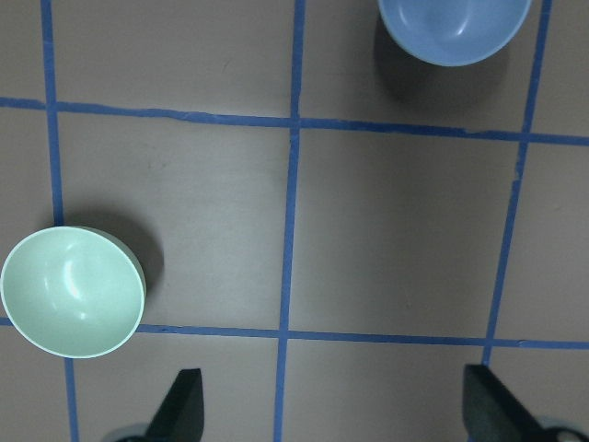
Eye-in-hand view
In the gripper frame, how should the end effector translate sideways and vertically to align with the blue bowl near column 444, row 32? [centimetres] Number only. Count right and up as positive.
(12.8, 21.1)
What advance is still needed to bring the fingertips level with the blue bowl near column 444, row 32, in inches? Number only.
11.0
